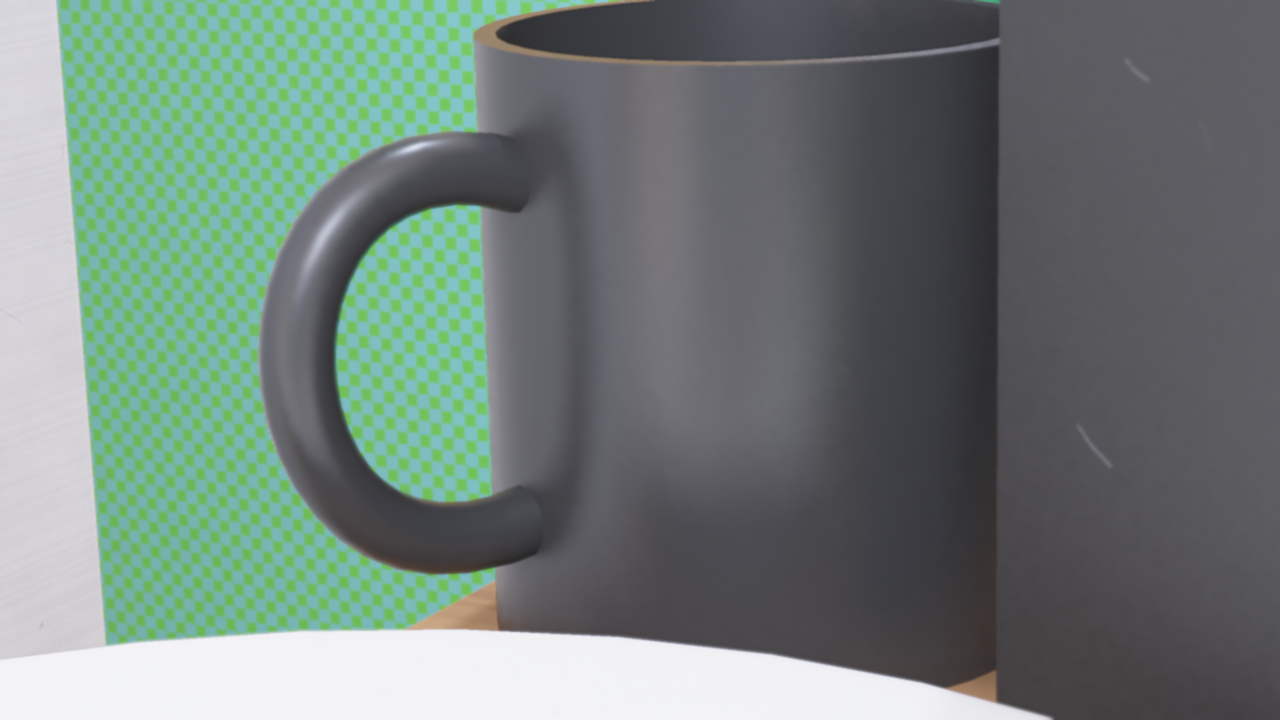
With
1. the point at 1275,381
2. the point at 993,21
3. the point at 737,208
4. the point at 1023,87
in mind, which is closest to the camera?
the point at 1275,381

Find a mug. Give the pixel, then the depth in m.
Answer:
(699, 330), 0.350 m

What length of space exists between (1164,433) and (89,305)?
59.07 inches

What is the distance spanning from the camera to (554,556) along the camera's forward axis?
14.58 inches

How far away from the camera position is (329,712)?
31.8cm

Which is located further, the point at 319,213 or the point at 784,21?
the point at 784,21

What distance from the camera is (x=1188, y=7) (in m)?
0.290

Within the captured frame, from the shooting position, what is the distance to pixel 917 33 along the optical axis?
1.333 ft

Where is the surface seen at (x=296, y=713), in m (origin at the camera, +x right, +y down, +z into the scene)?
(-0.040, 0.041, 0.318)

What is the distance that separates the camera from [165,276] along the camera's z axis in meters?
1.711

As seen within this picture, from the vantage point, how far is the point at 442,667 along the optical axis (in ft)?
1.061

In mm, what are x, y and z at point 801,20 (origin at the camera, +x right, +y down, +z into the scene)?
(24, -51, 414)

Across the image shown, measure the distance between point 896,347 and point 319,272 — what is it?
0.074 metres

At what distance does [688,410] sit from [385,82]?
126.6 cm

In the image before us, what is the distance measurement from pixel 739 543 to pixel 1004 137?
0.223 feet

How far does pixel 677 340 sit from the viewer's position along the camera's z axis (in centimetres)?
35.1

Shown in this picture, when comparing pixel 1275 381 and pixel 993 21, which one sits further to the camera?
pixel 993 21

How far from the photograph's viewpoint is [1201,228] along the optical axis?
293 mm
